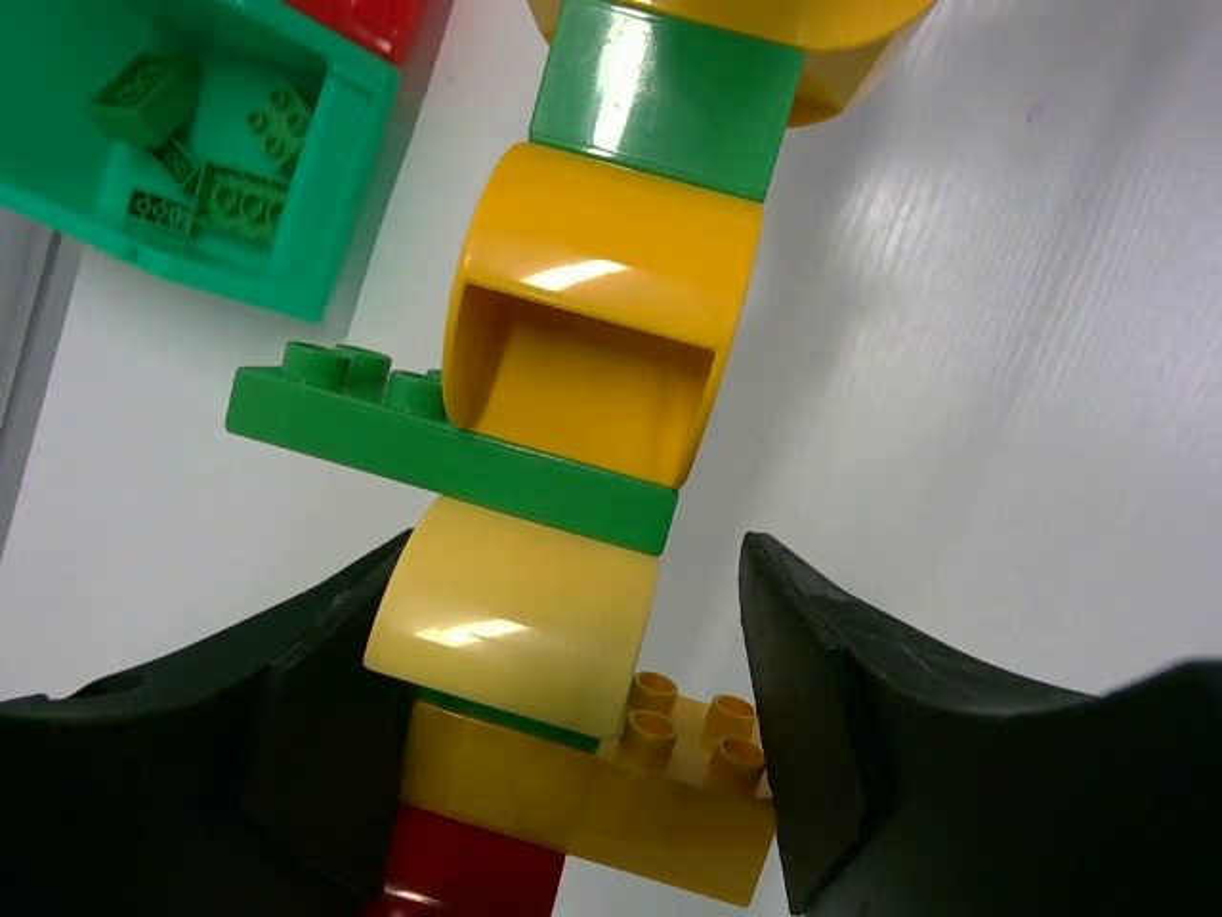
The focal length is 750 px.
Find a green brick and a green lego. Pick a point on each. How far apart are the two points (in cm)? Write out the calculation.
Green brick: at (149, 100), depth ≈ 35.5 cm
Green lego: at (333, 405), depth ≈ 9.9 cm
Offset in the image plane ≈ 25.2 cm
Depth offset = 35.5 - 9.9 = 25.6 cm
Distance = √(offset in the image plane² + depth offset²) = √(25.2² + 25.6²) = 35.9 cm
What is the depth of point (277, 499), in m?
0.385
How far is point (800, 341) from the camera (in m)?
0.317
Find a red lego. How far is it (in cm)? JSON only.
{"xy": [451, 868], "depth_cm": 10.6}
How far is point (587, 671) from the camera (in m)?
0.087
